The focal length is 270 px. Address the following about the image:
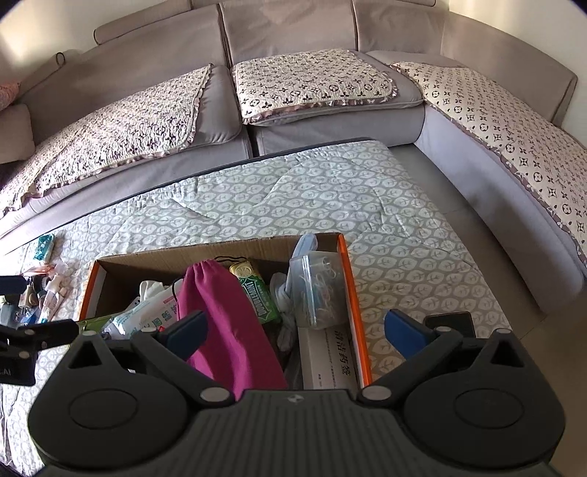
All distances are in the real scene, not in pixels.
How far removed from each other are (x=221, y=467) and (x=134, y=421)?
0.072ft

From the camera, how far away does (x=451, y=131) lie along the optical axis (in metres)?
0.819

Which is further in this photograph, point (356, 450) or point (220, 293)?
point (220, 293)

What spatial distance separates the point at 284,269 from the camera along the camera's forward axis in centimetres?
28.1

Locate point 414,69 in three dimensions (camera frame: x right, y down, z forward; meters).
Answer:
(0.516, -0.802, 0.925)

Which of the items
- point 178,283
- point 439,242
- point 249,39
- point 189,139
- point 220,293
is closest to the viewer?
point 220,293

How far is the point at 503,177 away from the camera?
65.8 cm

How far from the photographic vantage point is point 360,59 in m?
0.989

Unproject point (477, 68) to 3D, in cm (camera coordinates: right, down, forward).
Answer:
(103.2, -104.9, 104.2)

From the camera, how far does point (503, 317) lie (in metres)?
0.286

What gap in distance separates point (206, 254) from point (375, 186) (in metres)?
0.294

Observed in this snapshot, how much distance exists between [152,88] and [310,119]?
0.791 meters

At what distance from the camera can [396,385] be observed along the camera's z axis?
60 millimetres

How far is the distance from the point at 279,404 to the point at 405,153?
3.876 ft

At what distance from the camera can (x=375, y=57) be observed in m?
1.046

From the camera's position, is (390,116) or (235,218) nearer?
(235,218)

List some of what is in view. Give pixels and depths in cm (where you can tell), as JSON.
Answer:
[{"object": "green gum pack", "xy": [253, 293]}, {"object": "orange-edged cardboard box", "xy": [352, 289]}, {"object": "magenta drawstring pouch", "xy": [228, 315], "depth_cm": 18.8}]

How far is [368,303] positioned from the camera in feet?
1.035
